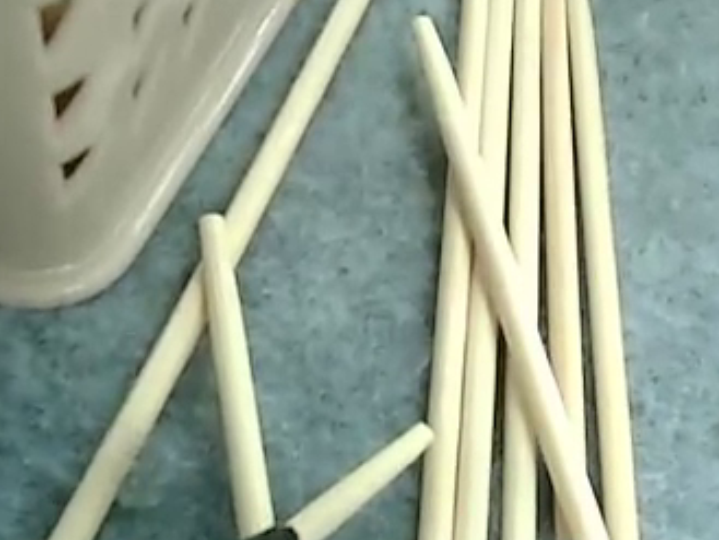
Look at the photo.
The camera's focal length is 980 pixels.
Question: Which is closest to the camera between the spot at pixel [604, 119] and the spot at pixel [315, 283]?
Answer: the spot at pixel [315, 283]

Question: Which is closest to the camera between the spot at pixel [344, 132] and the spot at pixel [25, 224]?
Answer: the spot at pixel [25, 224]

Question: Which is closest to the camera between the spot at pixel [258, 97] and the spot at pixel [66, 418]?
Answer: the spot at pixel [66, 418]

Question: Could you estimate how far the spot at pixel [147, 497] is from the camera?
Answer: ~16.9 cm

